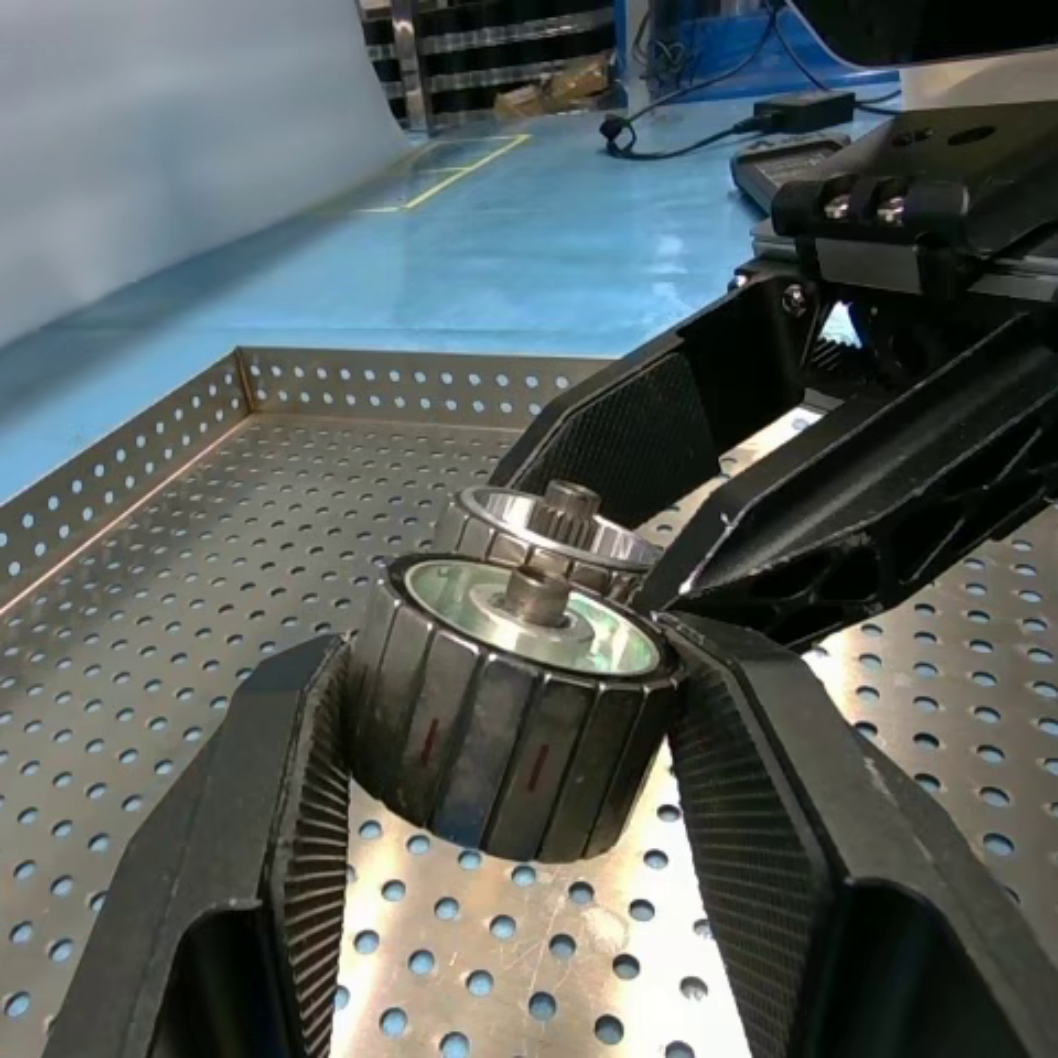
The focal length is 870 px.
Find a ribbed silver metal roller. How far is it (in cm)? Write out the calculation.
Pixel: (510, 704)
Endpoints: (353, 660), (653, 756)
Size in the image = sqrt((653 - 353)^2 + (756 - 660)^2) = 315 px
Real size: about 3.2 cm
Distance = focal length * real size / size in the image = 870 * 3.2 / 315 = 8.8 cm
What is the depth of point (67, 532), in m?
0.39
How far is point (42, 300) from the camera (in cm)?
78.0
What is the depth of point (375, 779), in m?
0.09
